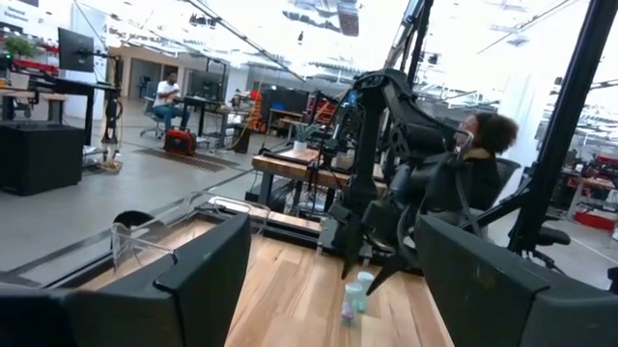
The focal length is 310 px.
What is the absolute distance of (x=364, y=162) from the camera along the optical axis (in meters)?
0.70

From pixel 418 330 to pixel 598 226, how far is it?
5993 millimetres

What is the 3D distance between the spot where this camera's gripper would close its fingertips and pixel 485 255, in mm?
47

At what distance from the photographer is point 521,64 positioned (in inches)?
176.02

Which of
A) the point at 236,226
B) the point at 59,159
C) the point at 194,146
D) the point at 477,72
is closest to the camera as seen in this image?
the point at 236,226

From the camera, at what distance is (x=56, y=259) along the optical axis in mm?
1927

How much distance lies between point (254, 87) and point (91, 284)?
5342mm

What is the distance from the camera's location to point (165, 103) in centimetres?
527.2

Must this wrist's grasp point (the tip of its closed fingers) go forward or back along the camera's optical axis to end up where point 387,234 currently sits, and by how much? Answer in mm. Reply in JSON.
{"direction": "forward", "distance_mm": 372}

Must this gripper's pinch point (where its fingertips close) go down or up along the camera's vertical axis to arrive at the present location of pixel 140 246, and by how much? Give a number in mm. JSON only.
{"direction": "down", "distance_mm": 72}

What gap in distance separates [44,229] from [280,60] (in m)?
4.08

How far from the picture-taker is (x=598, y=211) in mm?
4745

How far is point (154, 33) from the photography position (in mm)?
5205

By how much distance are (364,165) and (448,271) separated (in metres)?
0.62

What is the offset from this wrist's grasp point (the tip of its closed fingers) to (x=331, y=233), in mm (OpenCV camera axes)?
(40, 124, 667)

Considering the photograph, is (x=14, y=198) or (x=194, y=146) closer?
(x=14, y=198)

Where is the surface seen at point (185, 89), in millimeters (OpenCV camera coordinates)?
(-2163, -1504, 5374)

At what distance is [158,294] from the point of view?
2.25 inches

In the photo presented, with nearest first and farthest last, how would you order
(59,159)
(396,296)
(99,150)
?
1. (396,296)
2. (59,159)
3. (99,150)

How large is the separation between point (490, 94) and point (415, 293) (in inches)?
199.67

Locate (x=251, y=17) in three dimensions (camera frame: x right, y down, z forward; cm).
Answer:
(-99.3, -263.9, 517.4)

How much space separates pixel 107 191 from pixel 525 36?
5.67 m

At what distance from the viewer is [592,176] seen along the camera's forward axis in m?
4.68

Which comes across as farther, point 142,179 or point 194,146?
point 194,146

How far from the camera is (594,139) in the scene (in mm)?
4530

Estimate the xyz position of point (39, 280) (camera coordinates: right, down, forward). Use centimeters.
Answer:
(-151.1, 58.3, 171.7)

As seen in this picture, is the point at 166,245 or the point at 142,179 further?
the point at 142,179
